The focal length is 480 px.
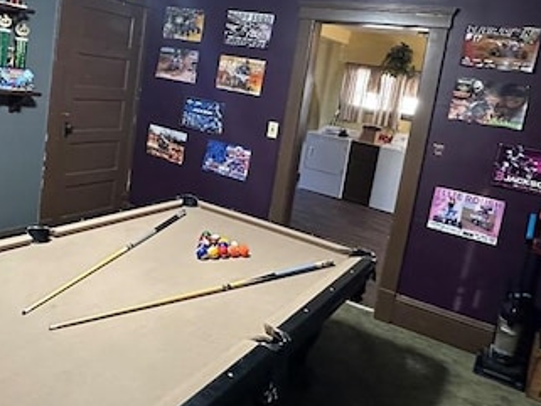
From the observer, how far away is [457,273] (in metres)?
3.26

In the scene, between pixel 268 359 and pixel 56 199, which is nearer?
pixel 268 359

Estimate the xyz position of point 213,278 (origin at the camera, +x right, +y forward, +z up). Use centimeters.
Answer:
(-24, 195, -29)

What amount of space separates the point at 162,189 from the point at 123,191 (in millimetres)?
387

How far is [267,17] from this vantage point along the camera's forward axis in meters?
3.52

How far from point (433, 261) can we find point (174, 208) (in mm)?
1747

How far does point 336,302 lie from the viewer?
1.95 meters

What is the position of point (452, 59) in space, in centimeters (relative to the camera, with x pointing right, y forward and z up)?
(115, 307, 93)

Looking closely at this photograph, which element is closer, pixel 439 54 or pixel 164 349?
pixel 164 349

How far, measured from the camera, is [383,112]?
730 cm

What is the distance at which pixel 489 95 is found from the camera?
301cm

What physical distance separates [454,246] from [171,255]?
77.8 inches

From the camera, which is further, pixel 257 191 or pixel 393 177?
pixel 393 177

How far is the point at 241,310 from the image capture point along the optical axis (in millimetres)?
1738

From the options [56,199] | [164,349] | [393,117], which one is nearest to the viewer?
[164,349]

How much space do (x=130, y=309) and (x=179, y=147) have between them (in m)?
2.58

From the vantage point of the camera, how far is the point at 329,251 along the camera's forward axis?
2.46 metres

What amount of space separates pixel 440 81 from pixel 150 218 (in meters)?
2.02

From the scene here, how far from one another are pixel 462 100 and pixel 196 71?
202 cm

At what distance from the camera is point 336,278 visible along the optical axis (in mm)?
2083

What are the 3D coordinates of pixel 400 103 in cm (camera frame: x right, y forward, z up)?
(189, 715, 151)

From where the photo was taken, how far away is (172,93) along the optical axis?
395cm

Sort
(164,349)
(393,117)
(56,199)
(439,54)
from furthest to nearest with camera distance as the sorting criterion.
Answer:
(393,117) > (56,199) > (439,54) > (164,349)
